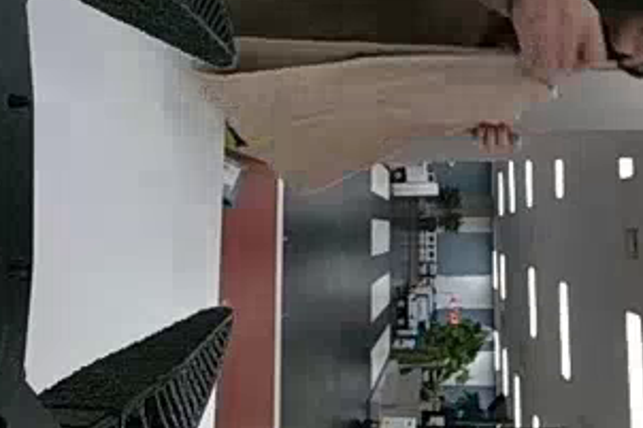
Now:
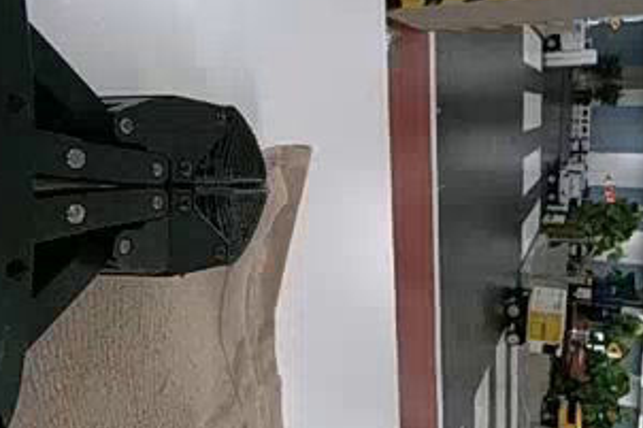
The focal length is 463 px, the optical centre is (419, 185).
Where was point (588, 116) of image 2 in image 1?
[434, 241]
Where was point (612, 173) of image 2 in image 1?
[457, 295]
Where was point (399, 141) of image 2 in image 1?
[241, 269]
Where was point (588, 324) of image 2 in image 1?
out of view
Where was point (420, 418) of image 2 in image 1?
out of view
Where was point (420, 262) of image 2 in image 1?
[258, 398]
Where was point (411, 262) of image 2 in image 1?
[249, 398]
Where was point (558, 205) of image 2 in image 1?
[408, 329]
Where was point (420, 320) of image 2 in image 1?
out of view
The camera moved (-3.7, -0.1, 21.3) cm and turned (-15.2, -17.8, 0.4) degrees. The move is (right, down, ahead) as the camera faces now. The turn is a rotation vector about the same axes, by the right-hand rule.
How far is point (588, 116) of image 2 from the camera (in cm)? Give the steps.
In image 1: (434, 241)
Lens distortion: small
Without the rotation = (434, 241) rotated by (15.2, 17.8, -0.4) degrees = (586, 115)
Parallax in x = 586 - 588 = -2 px, too small to triangulate
Estimated depth ≈ 1377.7 cm
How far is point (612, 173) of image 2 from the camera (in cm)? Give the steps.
In image 1: (457, 295)
Lens distortion: small
Without the rotation = (457, 295) rotated by (15.2, 17.8, -0.4) degrees = (609, 172)
Parallax in x = 609 - 612 = -3 px, too small to triangulate
Estimated depth ≈ 1367.8 cm
